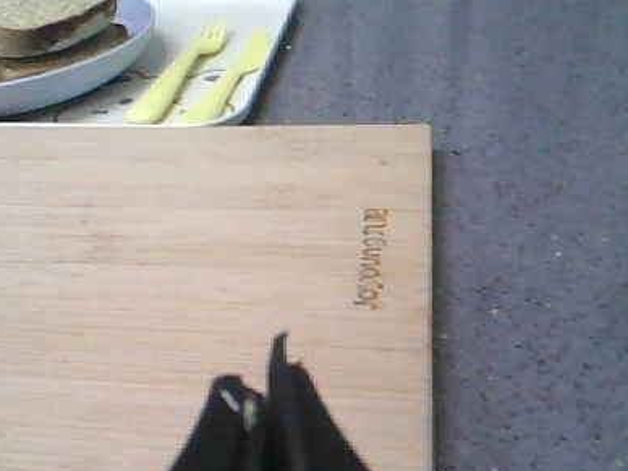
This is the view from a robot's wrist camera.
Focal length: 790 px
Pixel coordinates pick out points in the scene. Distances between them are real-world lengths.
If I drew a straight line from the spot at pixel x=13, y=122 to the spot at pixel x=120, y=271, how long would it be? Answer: Roughly 8.3 inches
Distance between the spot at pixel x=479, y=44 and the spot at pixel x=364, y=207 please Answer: Roughly 9.9 inches
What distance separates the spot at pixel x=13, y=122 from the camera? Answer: Roughly 19.3 inches
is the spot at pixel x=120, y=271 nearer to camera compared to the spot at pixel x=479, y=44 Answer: Yes
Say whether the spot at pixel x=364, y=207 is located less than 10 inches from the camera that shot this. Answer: No
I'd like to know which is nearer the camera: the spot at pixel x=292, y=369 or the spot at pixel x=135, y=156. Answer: The spot at pixel x=292, y=369
